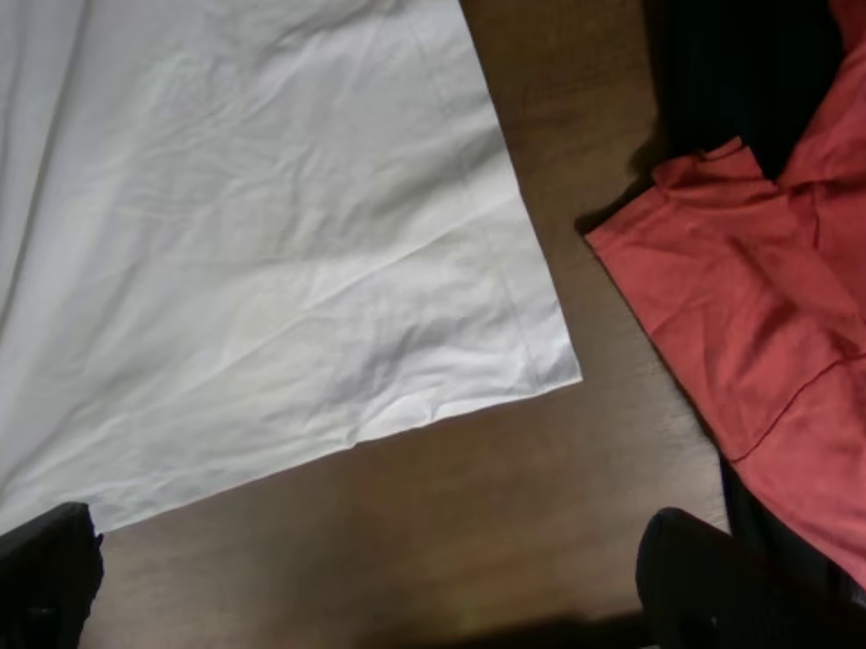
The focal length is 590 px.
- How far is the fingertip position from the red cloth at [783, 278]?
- 28.1 cm from the fingertips.
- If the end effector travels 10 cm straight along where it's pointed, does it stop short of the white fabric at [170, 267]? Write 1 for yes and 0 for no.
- 1
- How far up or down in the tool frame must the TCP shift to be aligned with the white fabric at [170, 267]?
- It's 4.8 cm down.
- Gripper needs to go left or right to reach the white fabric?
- Looks like left.
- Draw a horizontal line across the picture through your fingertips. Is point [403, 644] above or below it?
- Point [403, 644] appears below the fingertips in the picture.
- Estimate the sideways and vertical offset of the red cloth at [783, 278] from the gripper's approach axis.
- Shift 20.0 cm right and 2.6 cm down.
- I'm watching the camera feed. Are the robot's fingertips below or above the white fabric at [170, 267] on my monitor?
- In the image, the robot's fingertips are below the white fabric at [170, 267].
